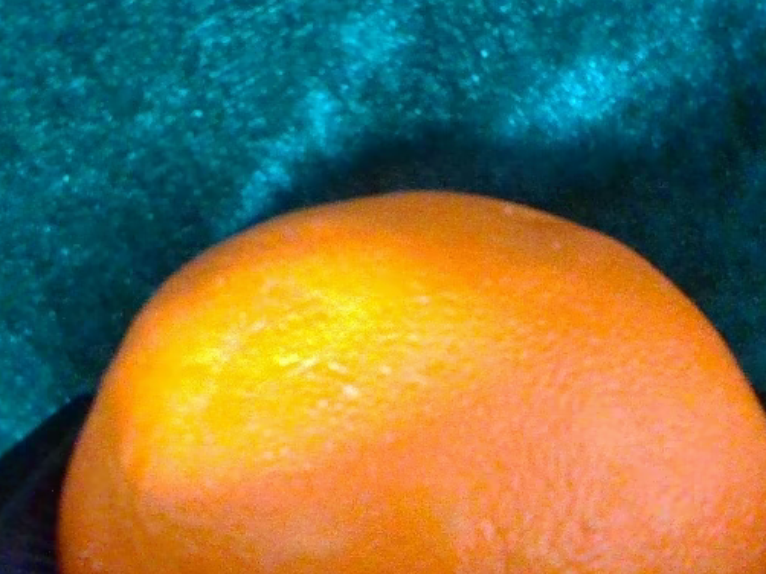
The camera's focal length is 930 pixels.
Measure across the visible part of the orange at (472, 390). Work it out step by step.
Real size ≈ 6.2 cm
Opposite edges: (98, 390), (751, 390)
Apparent size = 751 - 98 = 653 px
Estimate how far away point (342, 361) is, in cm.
7.9
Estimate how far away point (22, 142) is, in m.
0.113
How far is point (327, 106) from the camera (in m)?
0.112
